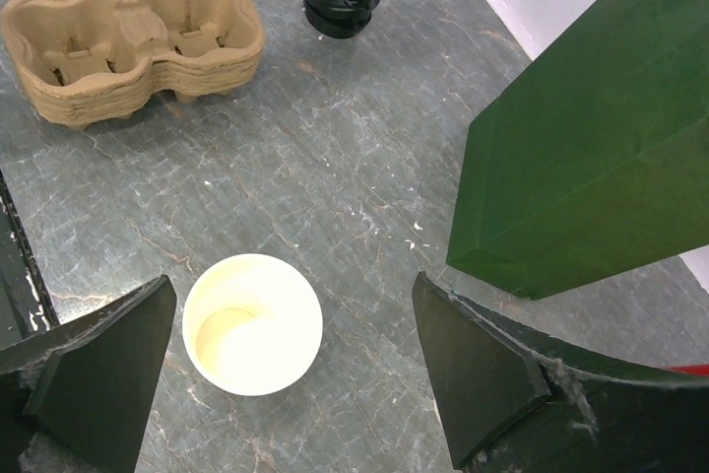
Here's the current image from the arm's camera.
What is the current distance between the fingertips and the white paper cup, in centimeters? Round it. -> 22 cm.
